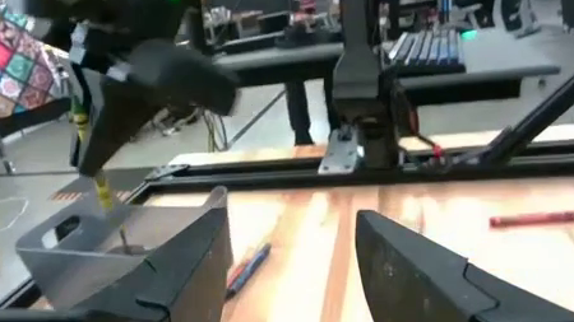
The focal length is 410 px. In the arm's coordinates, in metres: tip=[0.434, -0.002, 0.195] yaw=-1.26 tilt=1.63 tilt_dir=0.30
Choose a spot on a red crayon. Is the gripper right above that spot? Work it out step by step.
Red crayon: pixel (549, 217)
Going straight down, the gripper lands: below the image
Error right in the image ≈ 0.265 m
Error up in the image ≈ 0.285 m
Image right, in the arm's axes = (cos(yaw), sin(yaw)) = (cos(-1.26), sin(-1.26)) = (0.306, -0.952)
Image up, in the arm's axes = (-sin(yaw), cos(yaw)) = (0.952, 0.306)
Move = error right × image right + error up × image up = 0.265 × (0.306, -0.952) + 0.285 × (0.952, 0.306) = (0.352, -0.165) m
Target = tip + move = (0.434, -0.002) + (0.352, -0.165) = (0.786, -0.167) m
Distance to move = √(0.352² + (-0.165)²) = 0.389 m
Lined up (within 0.02 m)? 0.389 ≥ 0.02, so no
